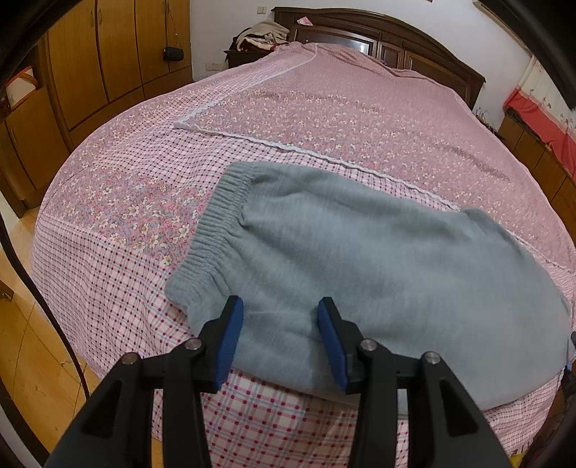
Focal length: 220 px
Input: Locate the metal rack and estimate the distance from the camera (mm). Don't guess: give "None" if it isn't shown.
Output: None
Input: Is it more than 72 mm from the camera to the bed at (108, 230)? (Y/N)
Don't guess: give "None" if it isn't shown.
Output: Y
